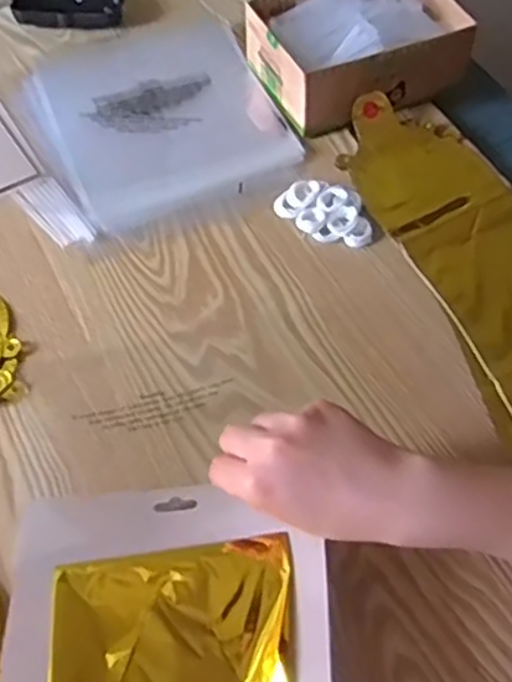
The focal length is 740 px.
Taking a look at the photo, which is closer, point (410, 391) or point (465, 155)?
point (410, 391)

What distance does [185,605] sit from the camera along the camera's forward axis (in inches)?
17.05

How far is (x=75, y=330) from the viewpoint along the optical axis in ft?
1.932

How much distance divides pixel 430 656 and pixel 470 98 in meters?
0.560

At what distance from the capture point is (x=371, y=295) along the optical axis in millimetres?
611

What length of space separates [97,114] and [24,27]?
16.0 centimetres

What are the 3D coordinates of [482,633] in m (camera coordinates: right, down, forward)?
(0.145, 0.186, 0.465)

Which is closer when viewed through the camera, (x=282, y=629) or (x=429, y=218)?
(x=282, y=629)

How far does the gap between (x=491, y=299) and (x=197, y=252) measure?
251 mm

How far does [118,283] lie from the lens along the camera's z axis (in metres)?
0.617

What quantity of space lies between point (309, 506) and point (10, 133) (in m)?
0.497

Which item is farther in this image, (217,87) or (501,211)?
(217,87)

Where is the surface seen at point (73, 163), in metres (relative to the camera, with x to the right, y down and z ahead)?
(-0.164, -0.161, 0.686)

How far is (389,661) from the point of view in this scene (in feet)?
1.494

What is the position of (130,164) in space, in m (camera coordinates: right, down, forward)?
(-0.114, -0.162, 0.691)

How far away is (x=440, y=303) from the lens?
0.609 m

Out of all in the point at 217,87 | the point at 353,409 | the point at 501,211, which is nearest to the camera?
the point at 353,409

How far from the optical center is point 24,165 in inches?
27.05

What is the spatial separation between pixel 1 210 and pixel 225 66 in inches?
10.66

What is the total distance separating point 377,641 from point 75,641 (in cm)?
18.5

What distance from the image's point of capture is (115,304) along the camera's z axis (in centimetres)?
60.5

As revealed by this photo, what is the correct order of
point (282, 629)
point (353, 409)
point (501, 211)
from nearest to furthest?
point (282, 629)
point (353, 409)
point (501, 211)

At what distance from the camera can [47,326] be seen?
0.591 m
